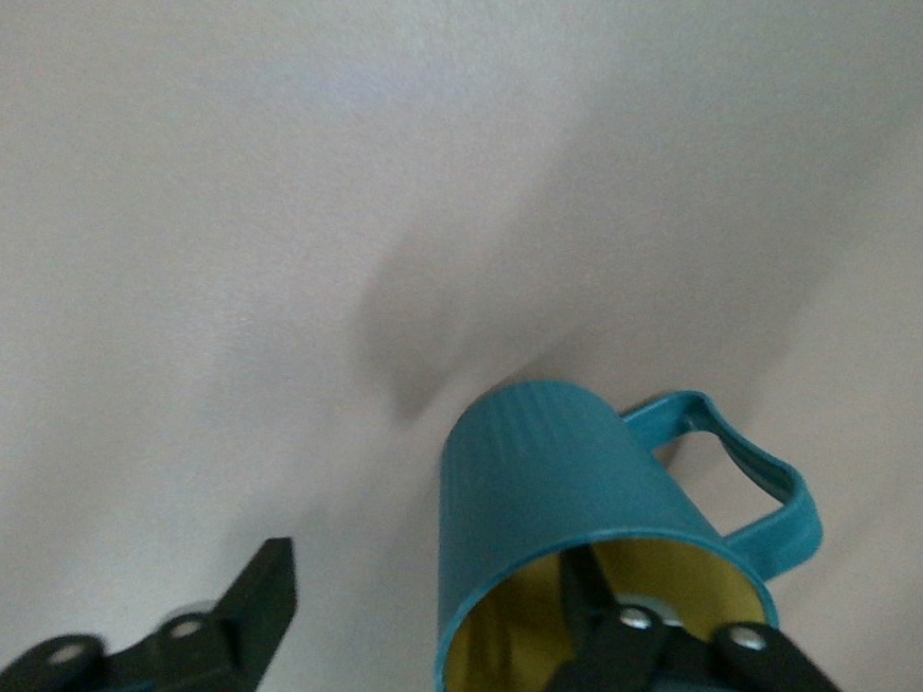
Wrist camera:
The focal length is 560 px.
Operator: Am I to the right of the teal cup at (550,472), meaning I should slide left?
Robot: no
